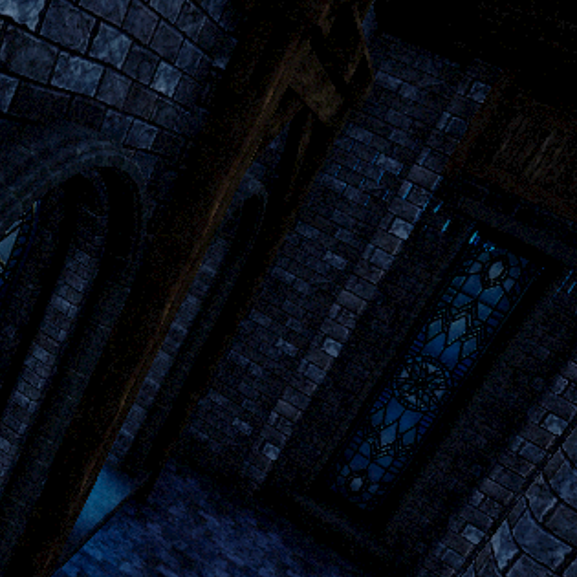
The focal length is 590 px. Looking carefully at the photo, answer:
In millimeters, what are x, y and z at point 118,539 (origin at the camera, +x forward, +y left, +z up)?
(7050, 2166, -3187)

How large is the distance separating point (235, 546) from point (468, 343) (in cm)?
444

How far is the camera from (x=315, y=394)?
9.20m

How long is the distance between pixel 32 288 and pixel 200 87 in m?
1.79

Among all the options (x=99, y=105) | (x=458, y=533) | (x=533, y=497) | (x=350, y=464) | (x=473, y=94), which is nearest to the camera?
(x=99, y=105)

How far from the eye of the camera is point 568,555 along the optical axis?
379 cm

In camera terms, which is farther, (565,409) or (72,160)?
(565,409)

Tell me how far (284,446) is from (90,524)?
385 centimetres

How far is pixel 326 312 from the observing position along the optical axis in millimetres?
8827

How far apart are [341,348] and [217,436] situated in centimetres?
251

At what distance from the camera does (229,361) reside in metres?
9.20

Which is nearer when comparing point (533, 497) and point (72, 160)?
point (72, 160)

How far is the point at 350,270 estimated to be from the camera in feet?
28.5

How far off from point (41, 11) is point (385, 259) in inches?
264

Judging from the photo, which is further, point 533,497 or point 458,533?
point 458,533

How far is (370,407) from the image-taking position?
930cm

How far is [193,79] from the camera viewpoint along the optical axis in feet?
12.6

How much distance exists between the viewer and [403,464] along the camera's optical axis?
30.5 feet

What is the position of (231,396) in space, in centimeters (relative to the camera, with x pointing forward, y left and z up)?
(925, 95, -174)

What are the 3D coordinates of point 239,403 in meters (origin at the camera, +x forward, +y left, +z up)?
(9.24, 0.83, -1.85)

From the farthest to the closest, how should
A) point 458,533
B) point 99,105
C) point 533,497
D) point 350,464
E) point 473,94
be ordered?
point 350,464 → point 458,533 → point 473,94 → point 533,497 → point 99,105

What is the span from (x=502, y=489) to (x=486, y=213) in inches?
150

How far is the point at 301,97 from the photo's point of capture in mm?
5144
